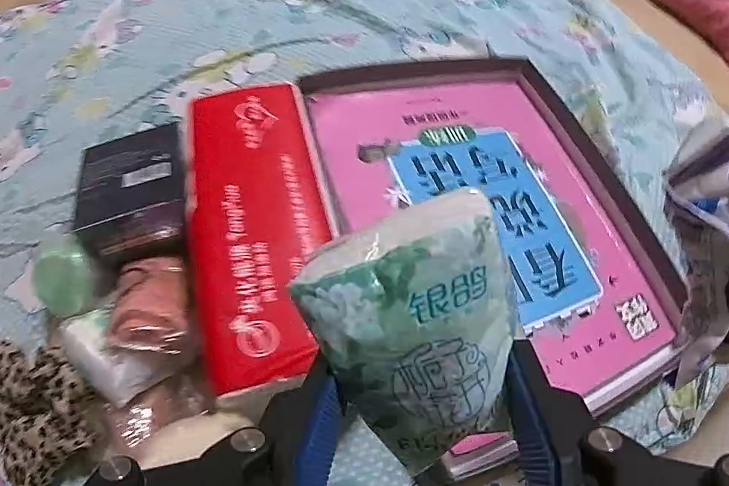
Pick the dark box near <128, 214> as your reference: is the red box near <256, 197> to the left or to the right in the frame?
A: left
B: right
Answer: B
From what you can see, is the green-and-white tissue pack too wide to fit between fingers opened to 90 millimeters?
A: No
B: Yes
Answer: A
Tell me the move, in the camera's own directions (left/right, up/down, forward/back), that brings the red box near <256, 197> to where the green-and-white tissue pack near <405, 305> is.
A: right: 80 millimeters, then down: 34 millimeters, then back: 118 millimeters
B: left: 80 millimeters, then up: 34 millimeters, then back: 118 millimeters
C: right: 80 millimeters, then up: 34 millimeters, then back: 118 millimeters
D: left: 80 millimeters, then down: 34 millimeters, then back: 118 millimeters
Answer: A
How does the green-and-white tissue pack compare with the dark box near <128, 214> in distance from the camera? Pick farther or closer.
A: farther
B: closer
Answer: B
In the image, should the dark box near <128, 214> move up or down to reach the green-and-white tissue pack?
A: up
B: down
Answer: B
